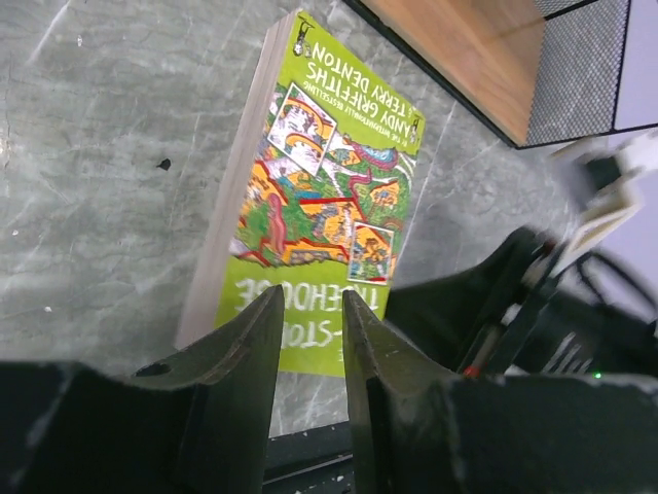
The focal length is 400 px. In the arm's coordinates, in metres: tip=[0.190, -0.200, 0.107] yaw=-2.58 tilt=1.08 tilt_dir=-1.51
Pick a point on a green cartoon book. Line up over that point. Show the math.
Green cartoon book: at (312, 208)
Going straight down, the gripper lands at: (222, 283)
Offset right in the image: about 0.055 m
Offset up in the image: about 0.042 m
Image right, in the arm's axes = (cos(yaw), sin(yaw)) = (cos(-2.58), sin(-2.58)) = (-0.846, -0.533)
Image up, in the arm's axes = (-sin(yaw), cos(yaw)) = (0.533, -0.846)
Move = offset right * image right + offset up * image up = 0.055 * (-0.846, -0.533) + 0.042 * (0.533, -0.846) = (-0.024, -0.065) m
Target = tip + move = (0.190, -0.200) + (-0.024, -0.065) = (0.166, -0.265) m
Distance to move = sqrt((-0.024)^2 + (-0.065)^2) = 0.069 m
Already lined up (within 0.02 m)? 0.069 >= 0.02, so no
